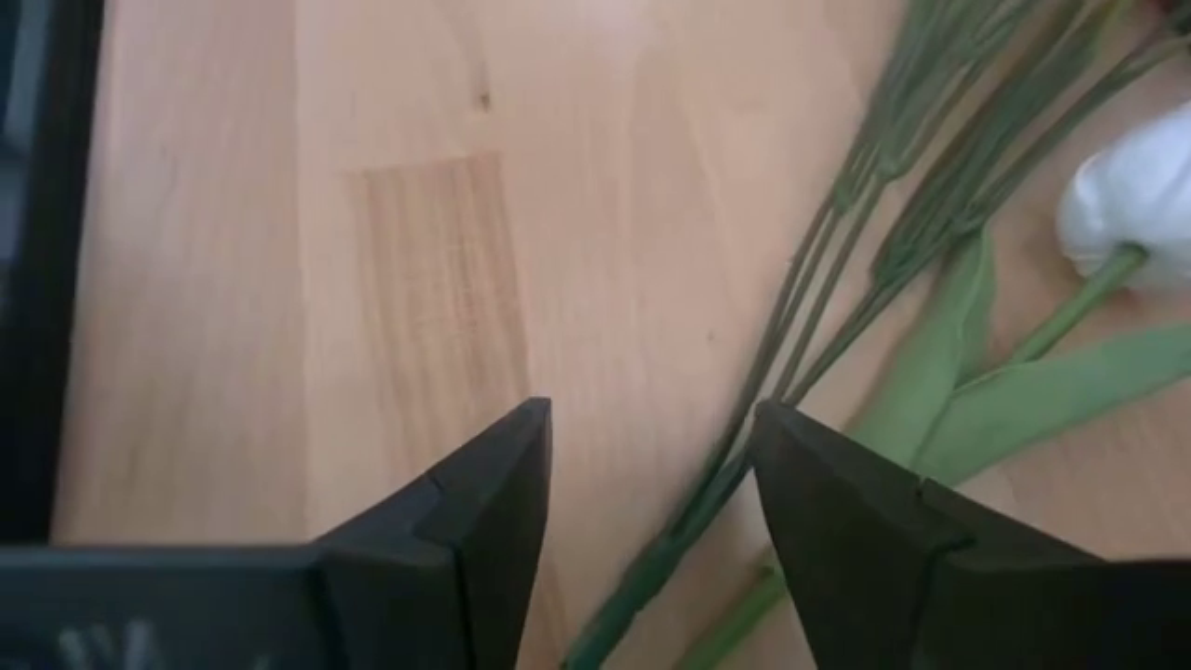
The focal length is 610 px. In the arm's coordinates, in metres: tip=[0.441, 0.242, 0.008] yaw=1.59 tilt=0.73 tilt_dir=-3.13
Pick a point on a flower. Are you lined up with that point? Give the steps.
Flower: at (1126, 198)
Where the gripper would land if lowered straight down: (645, 445)
Offset right in the image ≈ 0.099 m
Offset up in the image ≈ 0.047 m
Image right, in the arm's axes = (cos(yaw), sin(yaw)) = (cos(1.59), sin(1.59)) = (-0.019, 1.000)
Image up, in the arm's axes = (-sin(yaw), cos(yaw)) = (-1.000, -0.019)
Move = offset right × image right + offset up × image up = 0.099 × (-0.019, 1.000) + 0.047 × (-1.000, -0.019) = (-0.049, 0.098) m
Target = tip + move = (0.441, 0.242) + (-0.049, 0.098) = (0.392, 0.340) m
Distance to move = √((-0.049)² + 0.098²) = 0.110 m
Lined up (within 0.02 m)? 0.110 ≥ 0.02, so no
